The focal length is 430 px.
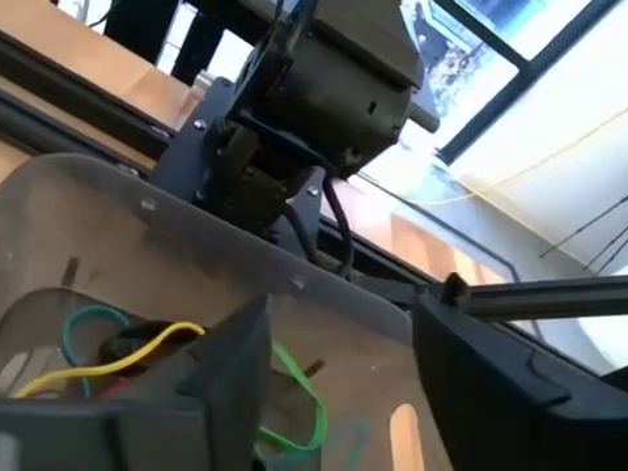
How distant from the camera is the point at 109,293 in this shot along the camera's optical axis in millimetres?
214

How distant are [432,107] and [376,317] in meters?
0.419

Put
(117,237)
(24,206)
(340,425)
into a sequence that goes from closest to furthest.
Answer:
(24,206)
(117,237)
(340,425)

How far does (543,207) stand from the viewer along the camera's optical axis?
3.060 metres

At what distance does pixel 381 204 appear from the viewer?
45.6cm

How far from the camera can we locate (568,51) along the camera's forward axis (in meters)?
2.698

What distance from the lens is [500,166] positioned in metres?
3.052

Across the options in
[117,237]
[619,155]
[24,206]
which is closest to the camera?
[24,206]

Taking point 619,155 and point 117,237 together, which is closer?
point 117,237

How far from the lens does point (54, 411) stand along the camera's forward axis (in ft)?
0.111

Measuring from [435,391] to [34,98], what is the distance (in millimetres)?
297

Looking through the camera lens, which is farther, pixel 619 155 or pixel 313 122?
pixel 619 155

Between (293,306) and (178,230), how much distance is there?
0.069m

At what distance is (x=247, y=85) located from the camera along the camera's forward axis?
212 millimetres

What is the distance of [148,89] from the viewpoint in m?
0.343

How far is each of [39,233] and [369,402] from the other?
0.180 meters

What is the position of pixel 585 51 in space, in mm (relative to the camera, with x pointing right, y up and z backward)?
(1640, 1115, -2653)

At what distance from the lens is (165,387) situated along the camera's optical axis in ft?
0.194

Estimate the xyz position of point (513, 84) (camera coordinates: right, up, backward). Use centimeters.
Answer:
(132.2, 100.6, -289.1)

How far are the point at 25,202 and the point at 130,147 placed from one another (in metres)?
0.150

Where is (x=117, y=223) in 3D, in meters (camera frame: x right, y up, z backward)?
(-0.086, 0.005, -0.180)

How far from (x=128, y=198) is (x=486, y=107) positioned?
321.4 centimetres

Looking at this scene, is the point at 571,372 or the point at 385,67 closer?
the point at 571,372
